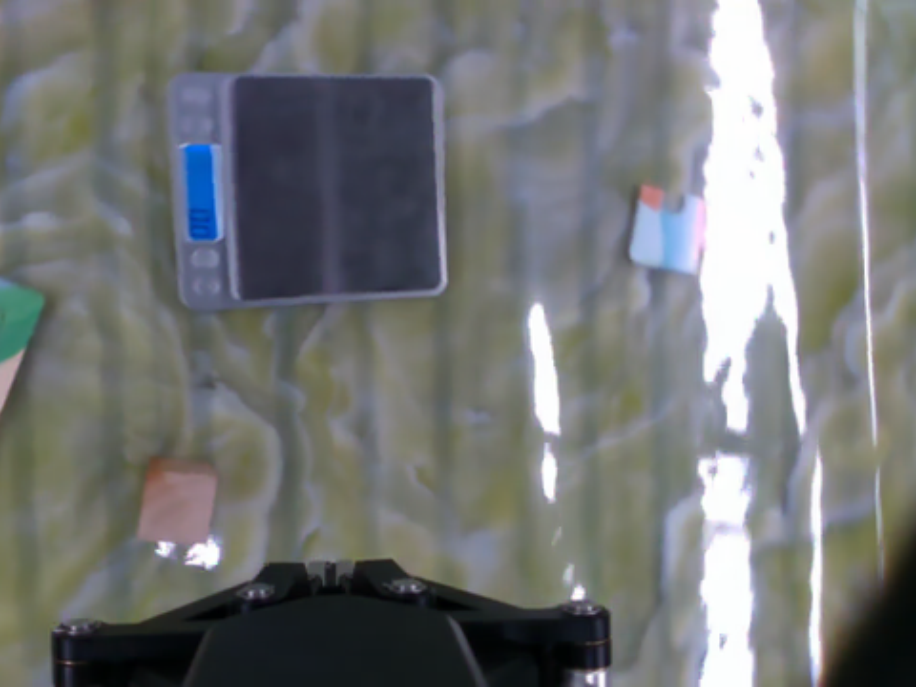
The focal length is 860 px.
(1) How wide does the hand have to open to take the tiny tan-orange cube at [180, 483]?
Solution: I'd estimate 1.2 inches.
(2) depth of the tiny tan-orange cube at [180, 483]
Solution: About 15.1 inches.
